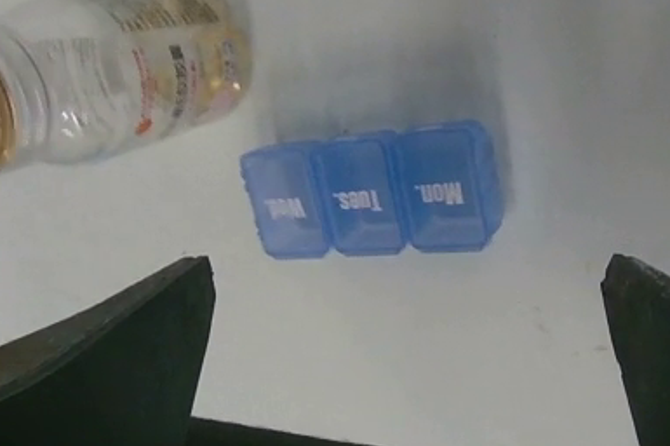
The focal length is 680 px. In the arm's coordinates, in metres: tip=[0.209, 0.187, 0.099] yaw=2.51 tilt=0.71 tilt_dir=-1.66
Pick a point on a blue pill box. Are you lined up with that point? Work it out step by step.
Blue pill box: at (446, 166)
Where the gripper would land, going straight down: (496, 195)
Offset right in the picture: about -0.014 m
Offset up in the picture: about 0.009 m
Picture right, in the arm's axes = (cos(yaw), sin(yaw)) = (cos(2.51), sin(2.51)) = (-0.807, 0.590)
Picture up, in the arm's axes = (-sin(yaw), cos(yaw)) = (-0.590, -0.807)
Move = offset right * picture right + offset up * picture up = -0.014 * (-0.807, 0.590) + 0.009 * (-0.590, -0.807) = (0.006, -0.016) m
Goal = tip + move = (0.209, 0.187) + (0.006, -0.016) = (0.215, 0.171) m
Distance to move = sqrt(0.006^2 + (-0.016)^2) = 0.017 m
Lined up (within 0.02 m)? 0.017 < 0.02, so yes
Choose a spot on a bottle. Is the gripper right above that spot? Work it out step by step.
Bottle: at (70, 79)
Where the gripper would land, going straight down: (496, 195)
Offset right in the picture: about -0.104 m
Offset up in the picture: about 0.037 m
Picture right, in the arm's axes = (cos(yaw), sin(yaw)) = (cos(2.51), sin(2.51)) = (-0.807, 0.590)
Picture up, in the arm's axes = (-sin(yaw), cos(yaw)) = (-0.590, -0.807)
Move = offset right * picture right + offset up * picture up = -0.104 * (-0.807, 0.590) + 0.037 * (-0.590, -0.807) = (0.062, -0.091) m
Goal = tip + move = (0.209, 0.187) + (0.062, -0.091) = (0.271, 0.096) m
Distance to move = sqrt(0.062^2 + (-0.091)^2) = 0.110 m
Lined up (within 0.02 m)? 0.110 >= 0.02, so no
